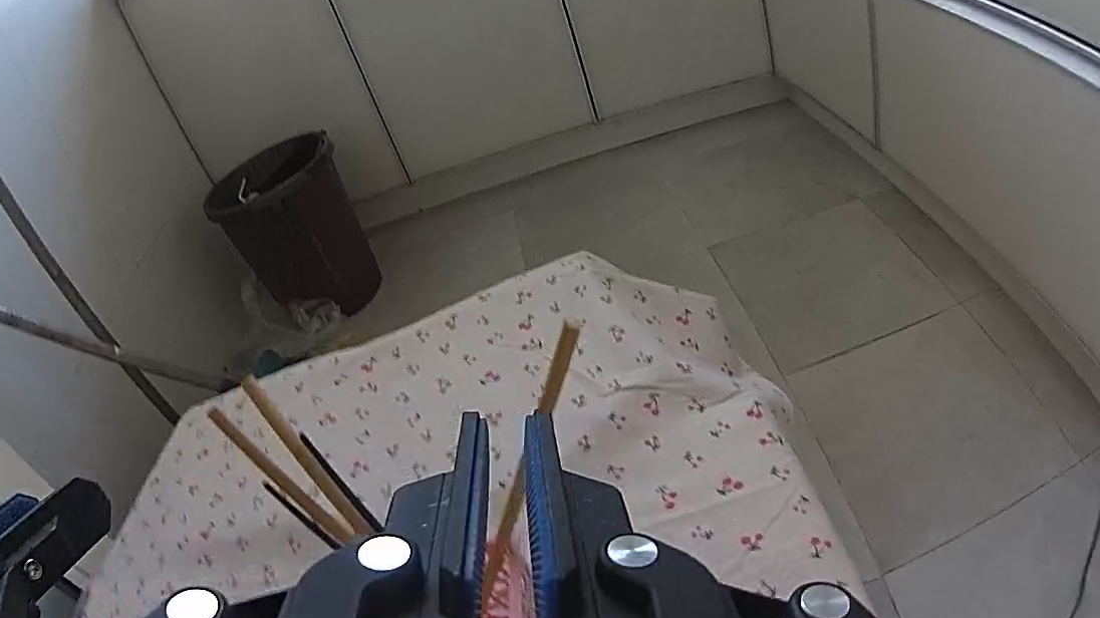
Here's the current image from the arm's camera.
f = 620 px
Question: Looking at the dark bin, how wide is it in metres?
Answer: 0.214 metres

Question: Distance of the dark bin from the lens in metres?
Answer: 0.950 metres

